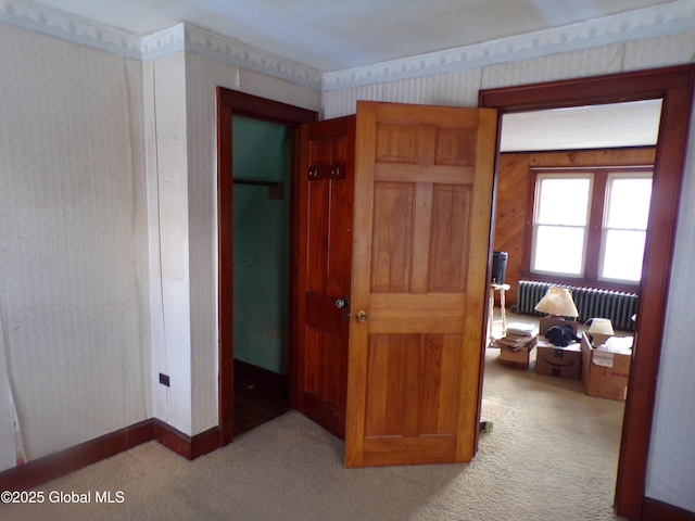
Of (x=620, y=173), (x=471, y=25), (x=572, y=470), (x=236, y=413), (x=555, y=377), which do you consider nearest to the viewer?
(x=471, y=25)

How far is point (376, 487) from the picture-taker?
236 centimetres

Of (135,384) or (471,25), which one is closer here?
(471,25)

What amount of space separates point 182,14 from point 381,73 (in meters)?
1.21

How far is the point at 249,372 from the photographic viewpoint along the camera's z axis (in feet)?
12.4

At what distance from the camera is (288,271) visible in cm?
329

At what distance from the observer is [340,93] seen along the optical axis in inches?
118

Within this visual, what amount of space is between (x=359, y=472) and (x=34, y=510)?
1617 mm

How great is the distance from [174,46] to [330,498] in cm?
250

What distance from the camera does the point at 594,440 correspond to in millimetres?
2939

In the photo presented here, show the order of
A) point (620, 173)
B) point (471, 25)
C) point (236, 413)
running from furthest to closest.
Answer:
point (620, 173), point (236, 413), point (471, 25)

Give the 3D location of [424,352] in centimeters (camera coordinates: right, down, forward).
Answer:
(43, 52, 250)

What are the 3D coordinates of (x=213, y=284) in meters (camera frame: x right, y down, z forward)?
(-0.79, 0.14, 2.58)

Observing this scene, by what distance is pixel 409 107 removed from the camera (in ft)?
7.66

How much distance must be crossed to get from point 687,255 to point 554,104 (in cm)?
95

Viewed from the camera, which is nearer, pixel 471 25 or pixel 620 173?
pixel 471 25

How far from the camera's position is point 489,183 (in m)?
2.40

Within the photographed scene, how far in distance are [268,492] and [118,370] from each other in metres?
1.12

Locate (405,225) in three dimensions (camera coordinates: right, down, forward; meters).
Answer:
(0.32, -0.19, 2.40)

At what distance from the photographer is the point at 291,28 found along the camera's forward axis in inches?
89.4

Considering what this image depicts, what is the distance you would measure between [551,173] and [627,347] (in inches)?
131

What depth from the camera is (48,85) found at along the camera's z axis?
7.07 feet
